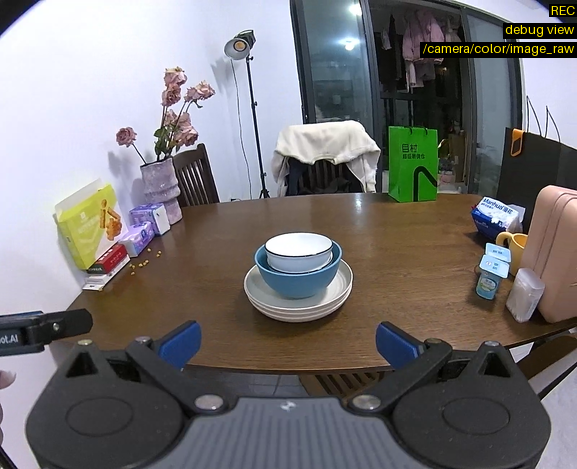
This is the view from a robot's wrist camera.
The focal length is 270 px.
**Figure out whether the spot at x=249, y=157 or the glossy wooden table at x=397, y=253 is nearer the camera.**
the glossy wooden table at x=397, y=253

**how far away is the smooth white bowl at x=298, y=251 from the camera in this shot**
17.9 in

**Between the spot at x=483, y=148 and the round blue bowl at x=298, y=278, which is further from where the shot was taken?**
the spot at x=483, y=148

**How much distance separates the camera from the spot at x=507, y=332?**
14.3 in

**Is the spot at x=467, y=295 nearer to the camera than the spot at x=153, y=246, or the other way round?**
the spot at x=467, y=295

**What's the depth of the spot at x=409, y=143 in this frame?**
33.0 in

